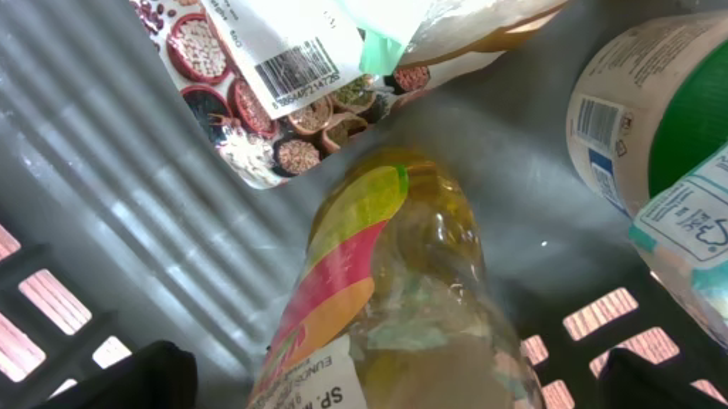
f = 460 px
### Camera-to-point at (x=46, y=142) range?
A. 9.8 cm
B. 18.0 cm
B.

### Which sits in front relative to the camera, the point at (x=349, y=70) or the point at (x=171, y=146)?
A. the point at (x=171, y=146)
B. the point at (x=349, y=70)
B.

### what depth is the point at (x=105, y=110) at
A. 47.2 cm
B. 77.5 cm
C. 17.5 cm
D. 28.7 cm
C.

### Where along the depth axis is the point at (x=721, y=46), counting from the camera?
A. 9.6 cm
B. 18.3 cm
A.

### the depth at the point at (x=598, y=139)?
A. 13.3 cm
B. 7.1 cm
C. 24.9 cm
D. 3.8 cm
A.

